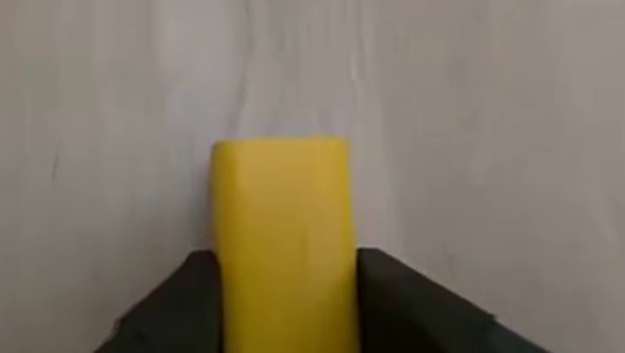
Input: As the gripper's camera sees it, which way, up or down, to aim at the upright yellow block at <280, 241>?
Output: up
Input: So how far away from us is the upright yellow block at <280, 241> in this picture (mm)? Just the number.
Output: 95
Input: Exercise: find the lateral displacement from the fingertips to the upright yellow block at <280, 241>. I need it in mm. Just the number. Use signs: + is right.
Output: -2
